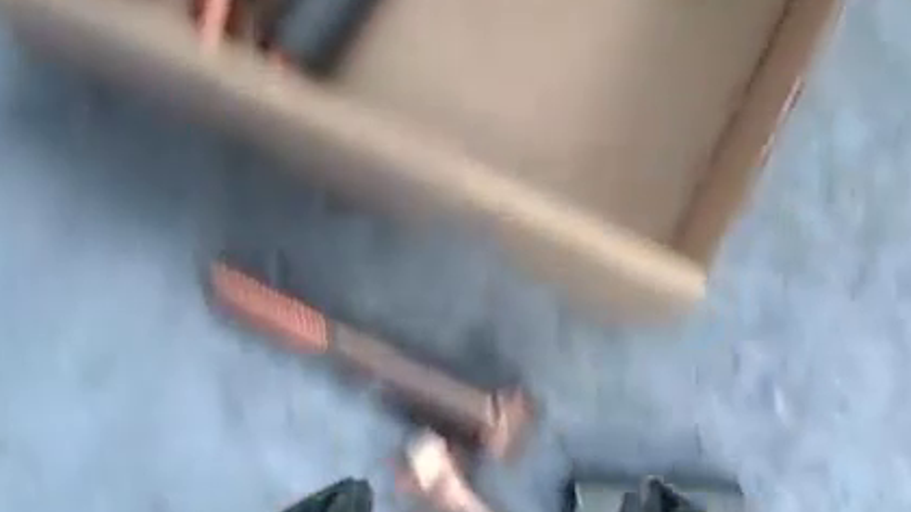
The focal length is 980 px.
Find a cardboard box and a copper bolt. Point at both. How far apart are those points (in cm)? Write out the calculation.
Cardboard box: at (571, 79), depth ~ 21.2 cm
Copper bolt: at (489, 417), depth ~ 19.7 cm
Gap in the image plane ~ 7.4 cm
Depth gap = 21.2 - 19.7 = 1.5 cm
Total distance = sqrt(gap in the image plane**2 + depth gap**2) = sqrt(7.4**2 + 1.5**2) = 7.6 cm
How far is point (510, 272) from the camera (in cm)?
21.0
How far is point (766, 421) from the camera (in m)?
0.210
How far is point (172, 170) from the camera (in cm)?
20.8
